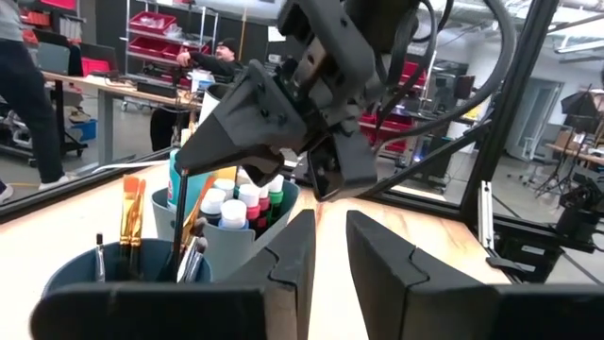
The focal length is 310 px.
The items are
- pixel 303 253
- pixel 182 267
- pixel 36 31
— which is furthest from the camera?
pixel 36 31

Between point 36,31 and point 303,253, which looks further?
point 36,31

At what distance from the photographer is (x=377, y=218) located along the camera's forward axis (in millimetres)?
640

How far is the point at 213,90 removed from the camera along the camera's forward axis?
62.1 cm

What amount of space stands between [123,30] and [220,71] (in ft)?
9.827

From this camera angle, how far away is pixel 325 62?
0.173 m

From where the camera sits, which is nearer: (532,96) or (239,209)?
(239,209)

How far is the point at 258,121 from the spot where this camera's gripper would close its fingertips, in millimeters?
116

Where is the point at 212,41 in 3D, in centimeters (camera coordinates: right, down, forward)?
(-136.4, -195.6, 451.8)

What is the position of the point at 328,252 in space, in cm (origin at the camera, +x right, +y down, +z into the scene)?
(3.8, 12.5, 47.8)

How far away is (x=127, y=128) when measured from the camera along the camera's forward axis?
373.4 centimetres

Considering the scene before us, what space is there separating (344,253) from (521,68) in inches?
20.37

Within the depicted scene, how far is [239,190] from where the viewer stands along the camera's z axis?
1.413 feet

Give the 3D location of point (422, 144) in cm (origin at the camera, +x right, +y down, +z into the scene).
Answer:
(158.6, -38.7, 410.8)

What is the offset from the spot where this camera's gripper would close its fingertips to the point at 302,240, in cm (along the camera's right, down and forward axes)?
(-1.1, -0.1, -3.0)

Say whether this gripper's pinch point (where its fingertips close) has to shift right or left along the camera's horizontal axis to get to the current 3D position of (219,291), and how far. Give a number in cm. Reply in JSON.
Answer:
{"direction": "left", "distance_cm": 2.0}

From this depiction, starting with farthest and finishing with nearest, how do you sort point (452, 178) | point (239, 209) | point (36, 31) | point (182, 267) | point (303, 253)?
1. point (452, 178)
2. point (36, 31)
3. point (239, 209)
4. point (182, 267)
5. point (303, 253)

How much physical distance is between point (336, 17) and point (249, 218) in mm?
285

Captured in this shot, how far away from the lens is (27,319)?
0.895 ft

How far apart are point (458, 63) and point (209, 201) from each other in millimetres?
4752

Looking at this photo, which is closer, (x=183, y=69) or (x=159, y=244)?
(x=159, y=244)

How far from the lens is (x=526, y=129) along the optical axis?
179.36 inches

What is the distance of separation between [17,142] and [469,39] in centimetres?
512.1

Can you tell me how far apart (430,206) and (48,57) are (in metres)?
2.665

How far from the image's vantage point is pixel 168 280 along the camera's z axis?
20.4 centimetres

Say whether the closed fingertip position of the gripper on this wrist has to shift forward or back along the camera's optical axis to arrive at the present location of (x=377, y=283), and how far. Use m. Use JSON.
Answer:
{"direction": "back", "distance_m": 0.037}

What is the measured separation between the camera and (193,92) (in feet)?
7.423
